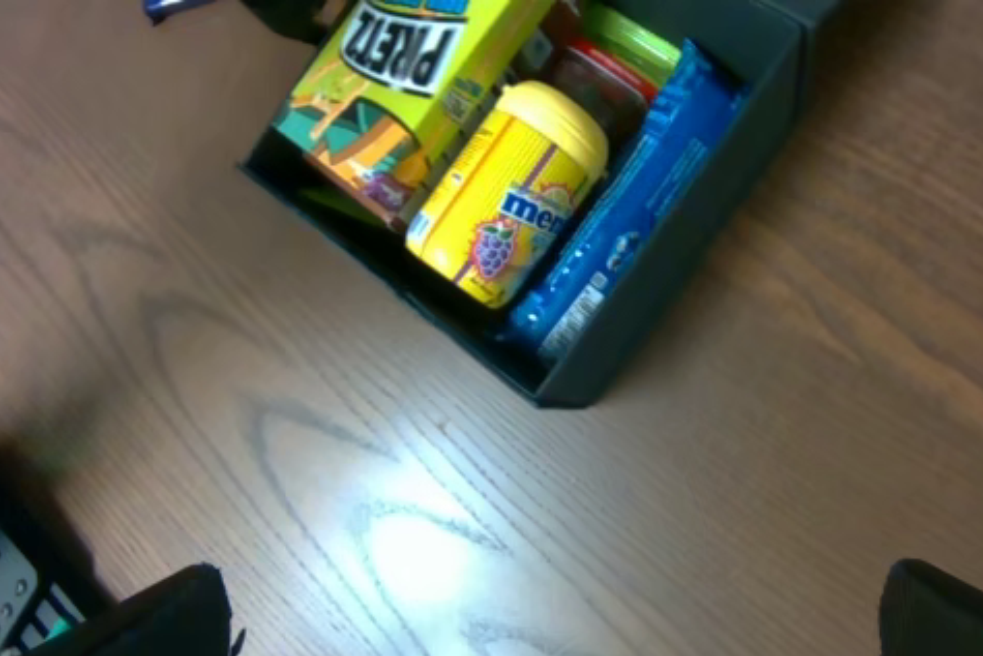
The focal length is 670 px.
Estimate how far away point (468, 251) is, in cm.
28.6
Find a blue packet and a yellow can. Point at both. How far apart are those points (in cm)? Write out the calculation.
Blue packet: pixel (696, 110), depth ≈ 30.0 cm
Yellow can: pixel (520, 179), depth ≈ 28.3 cm
Gap across the image ≈ 8.6 cm
Depth gap = 30.0 − 28.3 = 1.7 cm
Distance = √(gap across the image² + depth gap²) = √(8.6² + 1.7²) = 8.8 cm
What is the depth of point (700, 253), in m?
0.326
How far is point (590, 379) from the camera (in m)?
0.313
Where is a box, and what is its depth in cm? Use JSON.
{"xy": [754, 34], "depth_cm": 28.1}
